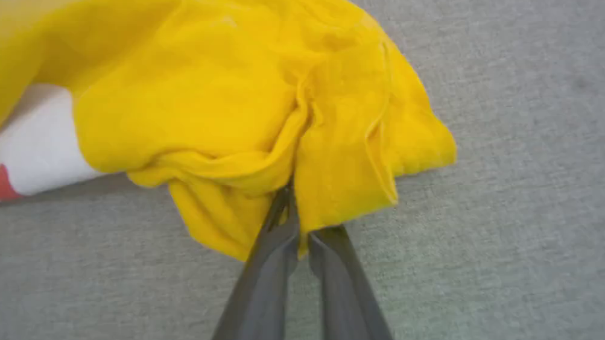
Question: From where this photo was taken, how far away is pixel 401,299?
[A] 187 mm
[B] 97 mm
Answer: [B] 97 mm

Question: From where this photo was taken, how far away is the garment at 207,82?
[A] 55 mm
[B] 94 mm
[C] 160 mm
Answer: [B] 94 mm

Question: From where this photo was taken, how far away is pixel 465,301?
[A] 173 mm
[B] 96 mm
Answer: [B] 96 mm

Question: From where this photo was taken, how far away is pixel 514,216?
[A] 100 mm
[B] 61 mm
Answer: [A] 100 mm

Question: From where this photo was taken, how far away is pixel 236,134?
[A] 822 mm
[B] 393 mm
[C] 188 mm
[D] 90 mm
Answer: [D] 90 mm

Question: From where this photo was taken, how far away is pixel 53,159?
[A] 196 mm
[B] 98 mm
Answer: [B] 98 mm

